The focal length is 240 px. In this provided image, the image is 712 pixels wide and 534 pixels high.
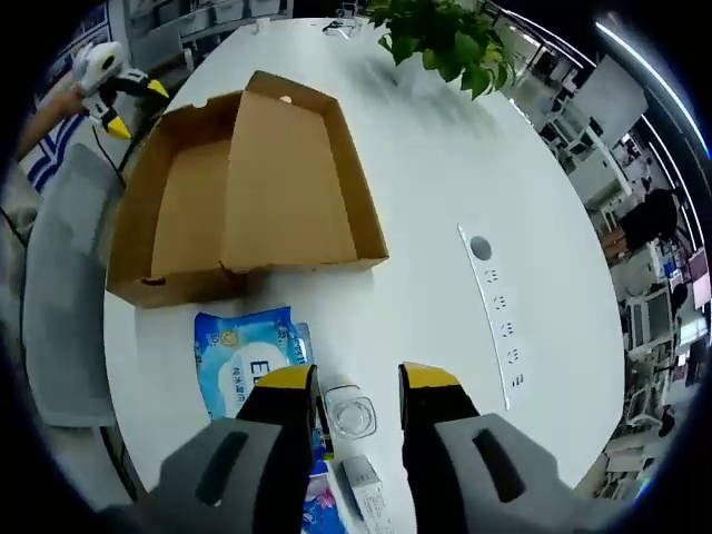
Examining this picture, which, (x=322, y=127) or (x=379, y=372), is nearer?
(x=379, y=372)

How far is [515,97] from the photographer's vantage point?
2689 millimetres

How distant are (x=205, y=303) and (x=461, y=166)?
0.468m

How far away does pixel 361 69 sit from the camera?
0.494 metres

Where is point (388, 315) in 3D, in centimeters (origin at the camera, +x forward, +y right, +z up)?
(26.5, 3.7, -6.1)

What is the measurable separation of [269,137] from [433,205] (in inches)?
9.97

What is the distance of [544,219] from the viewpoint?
15.25 inches

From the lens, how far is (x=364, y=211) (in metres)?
0.269

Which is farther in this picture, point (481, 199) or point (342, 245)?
point (481, 199)

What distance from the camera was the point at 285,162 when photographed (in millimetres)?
258

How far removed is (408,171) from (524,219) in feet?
0.832

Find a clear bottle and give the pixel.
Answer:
[349,413]

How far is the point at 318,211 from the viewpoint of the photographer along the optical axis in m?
0.265

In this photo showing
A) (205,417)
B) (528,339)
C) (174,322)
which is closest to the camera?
(205,417)

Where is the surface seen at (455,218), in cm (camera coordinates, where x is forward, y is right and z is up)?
(33.4, 15.2, 6.8)

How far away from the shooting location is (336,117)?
1.056 ft

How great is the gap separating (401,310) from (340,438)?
0.166 metres

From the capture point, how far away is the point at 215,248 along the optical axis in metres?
0.257
